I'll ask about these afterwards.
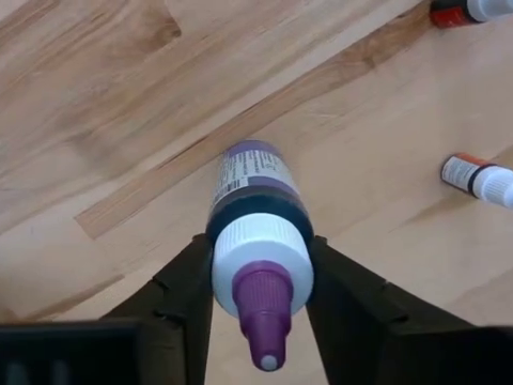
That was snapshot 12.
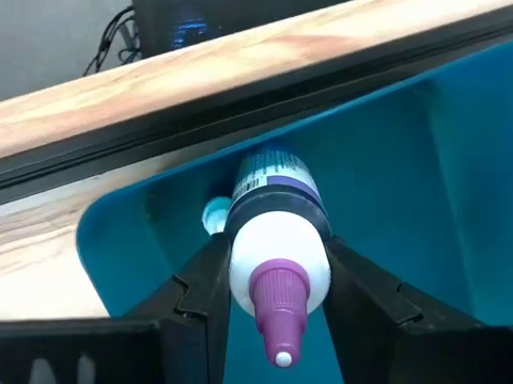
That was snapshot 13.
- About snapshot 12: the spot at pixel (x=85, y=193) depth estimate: 17.1 cm
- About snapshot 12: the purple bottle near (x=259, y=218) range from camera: 9.7 cm
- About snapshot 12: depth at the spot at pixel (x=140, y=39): 15.1 cm
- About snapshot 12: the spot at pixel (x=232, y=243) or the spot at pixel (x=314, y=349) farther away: the spot at pixel (x=314, y=349)
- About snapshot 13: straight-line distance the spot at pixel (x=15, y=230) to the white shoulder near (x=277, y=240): 15.8 cm
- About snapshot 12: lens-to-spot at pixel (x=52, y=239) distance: 17.6 cm
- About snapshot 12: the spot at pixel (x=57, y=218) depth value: 17.3 cm
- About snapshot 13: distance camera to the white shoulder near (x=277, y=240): 8.9 cm
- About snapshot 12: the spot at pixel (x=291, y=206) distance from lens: 10.5 cm
